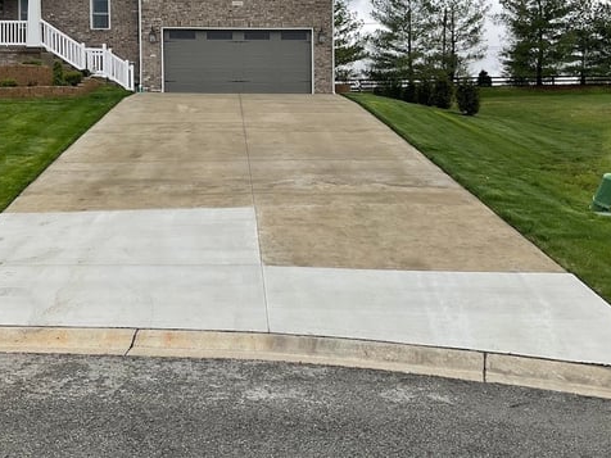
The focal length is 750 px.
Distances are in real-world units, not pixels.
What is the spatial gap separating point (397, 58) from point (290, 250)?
36256 millimetres

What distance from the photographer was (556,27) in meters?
46.0

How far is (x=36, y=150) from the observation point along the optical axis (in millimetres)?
14654

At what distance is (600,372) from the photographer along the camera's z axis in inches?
236

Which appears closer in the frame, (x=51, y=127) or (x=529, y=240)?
(x=529, y=240)

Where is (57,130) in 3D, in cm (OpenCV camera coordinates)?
(-561, -223, 1679)

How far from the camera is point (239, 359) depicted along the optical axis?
6.09 metres

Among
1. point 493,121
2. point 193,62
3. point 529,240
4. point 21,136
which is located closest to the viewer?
point 529,240

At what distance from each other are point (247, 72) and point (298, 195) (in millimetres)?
18292

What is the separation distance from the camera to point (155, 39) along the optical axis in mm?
28485

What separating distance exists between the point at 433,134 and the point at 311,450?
47.3ft

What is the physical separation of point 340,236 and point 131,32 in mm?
22424

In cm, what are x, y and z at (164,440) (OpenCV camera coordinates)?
(-84, 127, 448)

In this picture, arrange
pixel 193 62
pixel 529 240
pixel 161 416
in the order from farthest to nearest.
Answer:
pixel 193 62
pixel 529 240
pixel 161 416

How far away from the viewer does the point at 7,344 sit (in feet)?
20.6

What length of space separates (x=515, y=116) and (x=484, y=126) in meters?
6.59

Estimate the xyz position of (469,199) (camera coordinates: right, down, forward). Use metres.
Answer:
(2.52, -0.45, 11.66)

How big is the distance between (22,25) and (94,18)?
13.1 feet

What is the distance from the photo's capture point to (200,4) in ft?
93.7

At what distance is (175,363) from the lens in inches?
233

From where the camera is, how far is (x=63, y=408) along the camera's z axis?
491 cm

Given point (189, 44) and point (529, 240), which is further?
point (189, 44)

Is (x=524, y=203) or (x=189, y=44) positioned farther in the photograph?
(x=189, y=44)
